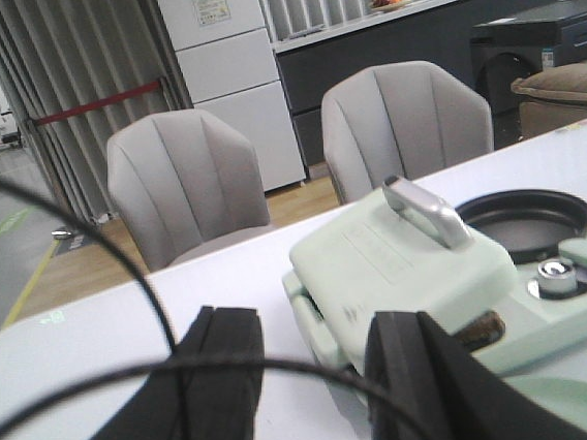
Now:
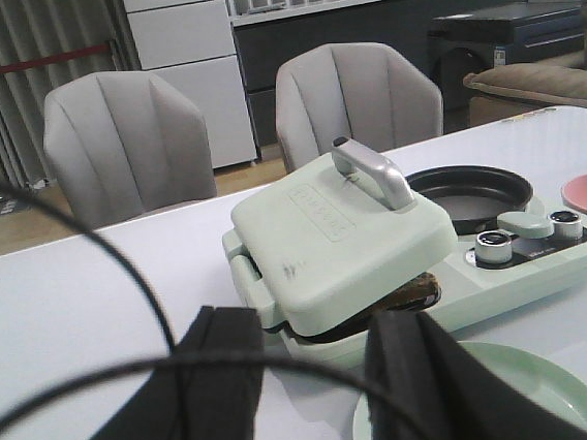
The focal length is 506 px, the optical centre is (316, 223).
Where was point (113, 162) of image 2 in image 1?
[172, 198]
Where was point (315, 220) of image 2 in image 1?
[372, 260]
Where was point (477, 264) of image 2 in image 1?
[541, 296]
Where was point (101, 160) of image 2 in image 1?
[161, 197]
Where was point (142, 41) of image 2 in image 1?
[190, 77]
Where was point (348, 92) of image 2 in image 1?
[393, 112]
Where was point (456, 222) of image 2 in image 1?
[515, 252]
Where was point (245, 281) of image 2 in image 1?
[308, 322]
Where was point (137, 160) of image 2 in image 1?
[194, 194]
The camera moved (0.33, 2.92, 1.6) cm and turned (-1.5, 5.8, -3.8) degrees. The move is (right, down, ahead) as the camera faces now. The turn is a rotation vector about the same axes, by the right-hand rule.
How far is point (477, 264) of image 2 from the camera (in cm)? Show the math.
Match in image 1: (541, 296)
Lens distortion: small
With the camera's turn undone = (541, 296) rotated by (1.5, -5.8, 3.8) degrees = (477, 292)
Shift in y = 292 - 264 = 28 px
Pixels from centre = 292 - 223 = 69 px
Depth = (focal length * move down - pixels from centre * move ahead) / shift = (506 * 2.92 - 69 * 1.6) / 28 = (1477.52 - 110.4) / 28 = 1367.12 / 28 = 48.8 cm
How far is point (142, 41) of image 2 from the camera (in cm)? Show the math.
Match in image 1: (190, 77)
Lens distortion: small
With the camera's turn undone = (190, 77) rotated by (1.5, -5.8, 3.8) degrees = (144, 48)
Shift in y = 48 - 41 = 7 px, too small to triangulate
Depth by eye: about 297.7 cm
